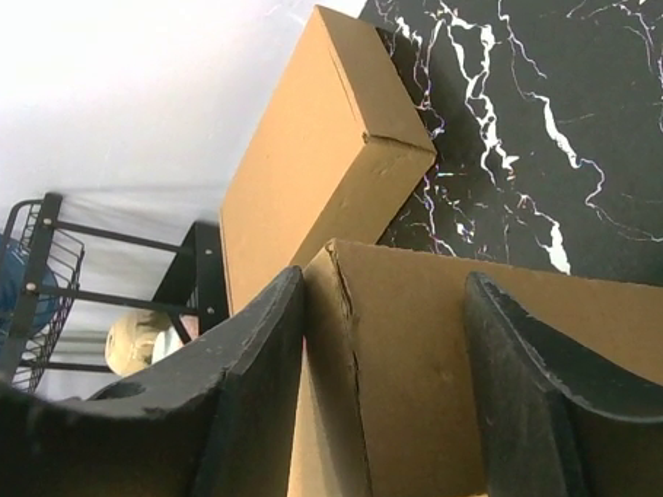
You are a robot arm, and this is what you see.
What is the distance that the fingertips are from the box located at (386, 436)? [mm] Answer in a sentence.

Measured at the fingertips, my distance to the box located at (386, 436) is 44 mm.

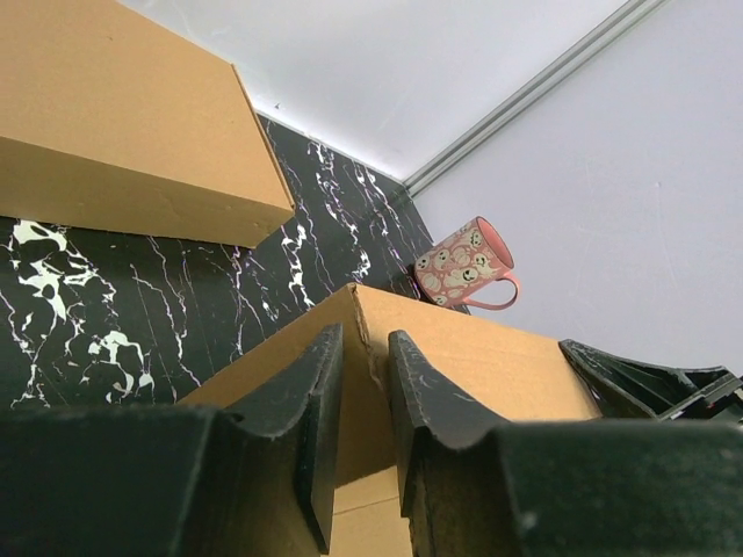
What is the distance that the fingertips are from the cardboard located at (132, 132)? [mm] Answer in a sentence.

Measured at the fingertips, my distance to the cardboard located at (132, 132) is 238 mm.

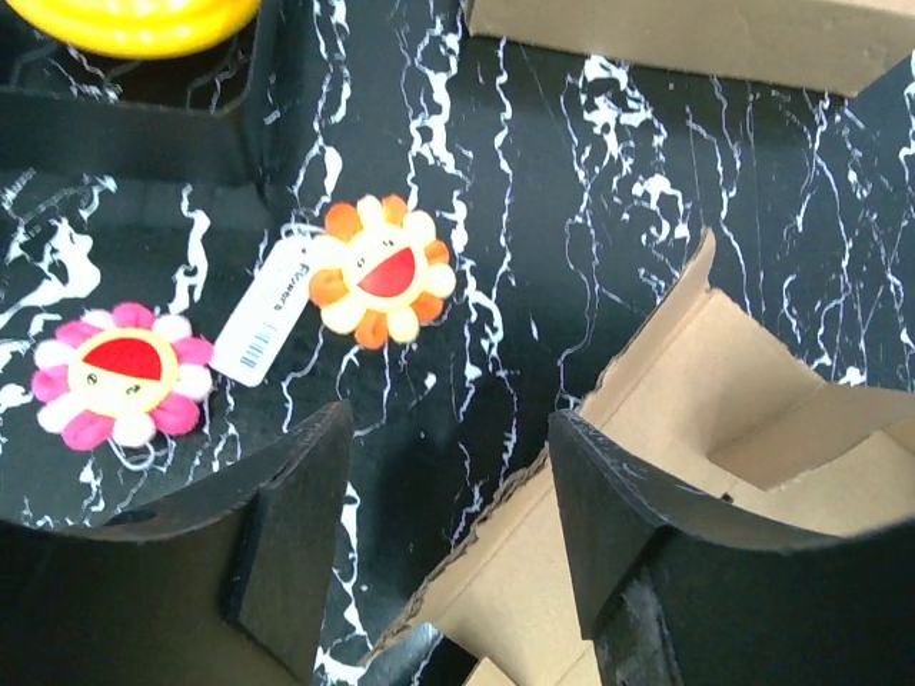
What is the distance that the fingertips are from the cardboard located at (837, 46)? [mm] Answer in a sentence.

Measured at the fingertips, my distance to the cardboard located at (837, 46) is 343 mm.

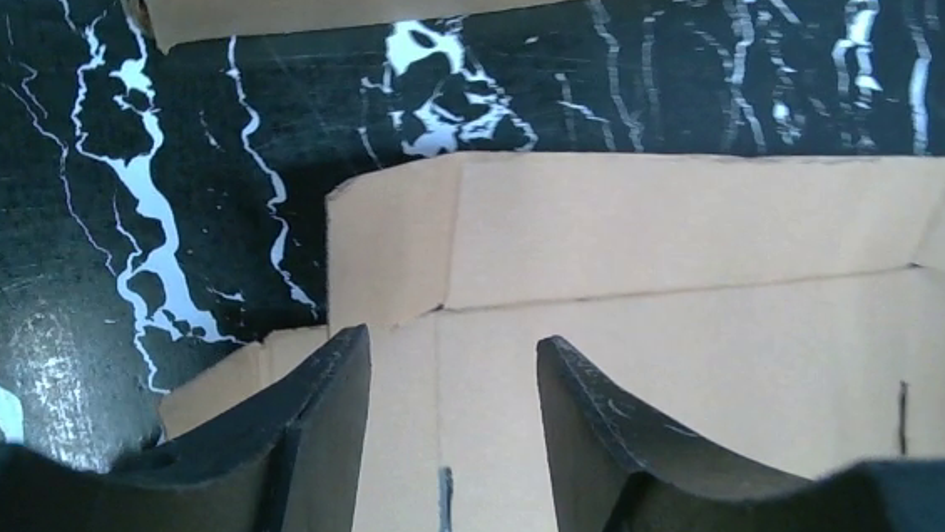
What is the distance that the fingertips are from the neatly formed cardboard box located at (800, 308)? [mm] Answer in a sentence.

Measured at the fingertips, my distance to the neatly formed cardboard box located at (800, 308) is 225 mm.

